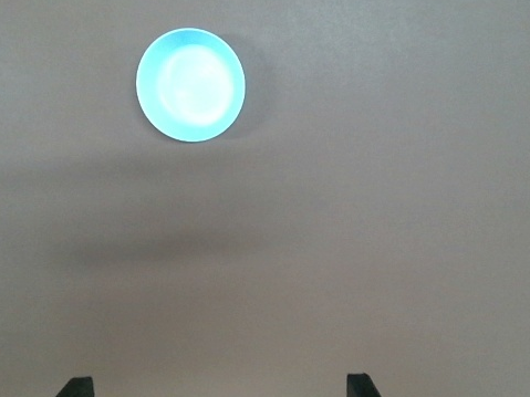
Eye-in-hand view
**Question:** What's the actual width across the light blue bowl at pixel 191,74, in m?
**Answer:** 0.121

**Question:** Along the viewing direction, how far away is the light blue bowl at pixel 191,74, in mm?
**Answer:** 495

